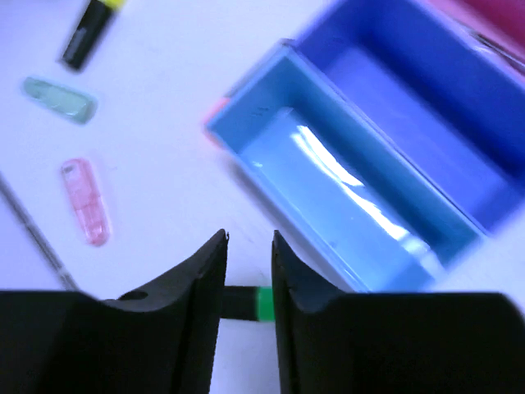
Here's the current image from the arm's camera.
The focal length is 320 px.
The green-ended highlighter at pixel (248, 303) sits 12.3 centimeters from the gripper's fingertips.
